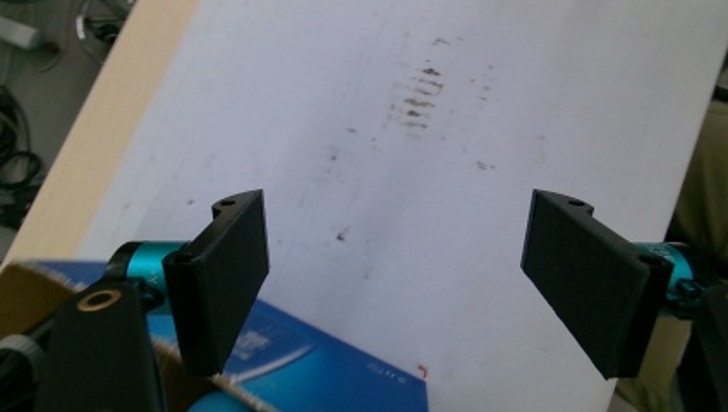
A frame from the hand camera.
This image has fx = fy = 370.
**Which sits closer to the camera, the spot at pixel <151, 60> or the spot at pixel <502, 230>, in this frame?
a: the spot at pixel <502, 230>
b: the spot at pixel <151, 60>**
a

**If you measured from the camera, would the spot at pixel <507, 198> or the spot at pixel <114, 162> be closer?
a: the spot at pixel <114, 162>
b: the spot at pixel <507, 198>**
b

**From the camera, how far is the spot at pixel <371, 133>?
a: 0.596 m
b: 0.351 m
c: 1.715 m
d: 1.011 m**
b

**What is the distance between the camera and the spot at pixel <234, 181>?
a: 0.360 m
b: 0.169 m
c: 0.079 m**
a

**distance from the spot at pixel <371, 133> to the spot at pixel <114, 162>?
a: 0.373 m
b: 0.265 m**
b

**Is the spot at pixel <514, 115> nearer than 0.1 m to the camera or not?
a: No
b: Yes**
a

